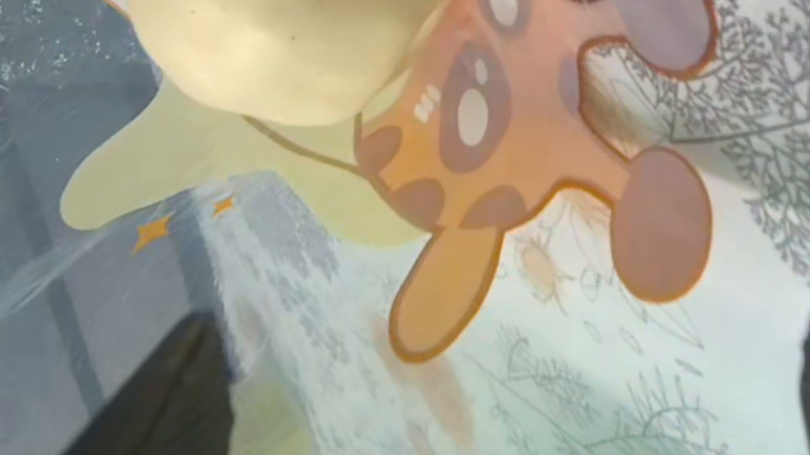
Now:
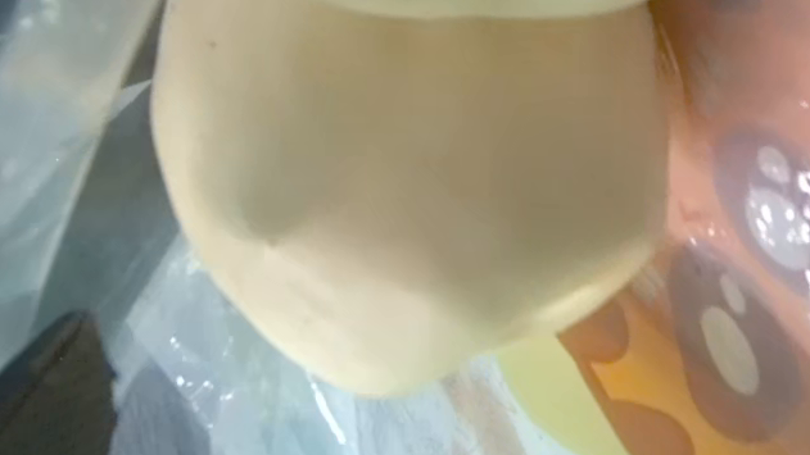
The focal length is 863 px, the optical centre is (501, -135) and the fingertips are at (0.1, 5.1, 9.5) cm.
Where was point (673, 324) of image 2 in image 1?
[438, 122]
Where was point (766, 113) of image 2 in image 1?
out of view
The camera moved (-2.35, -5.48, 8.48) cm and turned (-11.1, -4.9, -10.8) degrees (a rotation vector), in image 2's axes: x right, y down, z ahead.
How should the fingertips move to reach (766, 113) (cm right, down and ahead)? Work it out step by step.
In image 1: out of view, so can't triangulate
Depth ≈ 12.3 cm
Right of the camera ≈ 3.8 cm
Down from the camera ≈ 3.3 cm
From the fingertips = (right, down, depth) - fingertips = (3.8, 3.3, 12.3) - (0.1, 5.1, 9.5) = (3.7, -1.8, 2.8) cm
Would the fingertips close on that exact spot? no
